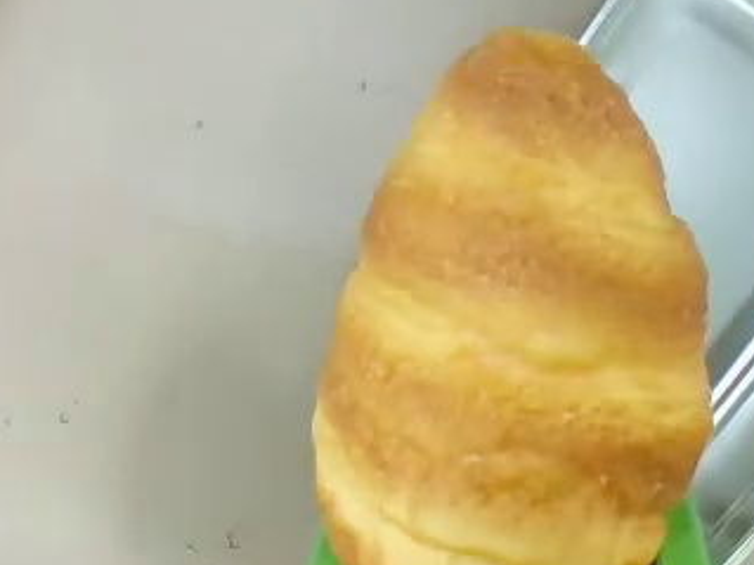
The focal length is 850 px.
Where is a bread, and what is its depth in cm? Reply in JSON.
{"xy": [516, 426], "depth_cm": 10.5}
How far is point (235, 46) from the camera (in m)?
0.238
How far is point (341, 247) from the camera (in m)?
0.264
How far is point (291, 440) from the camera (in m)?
0.290
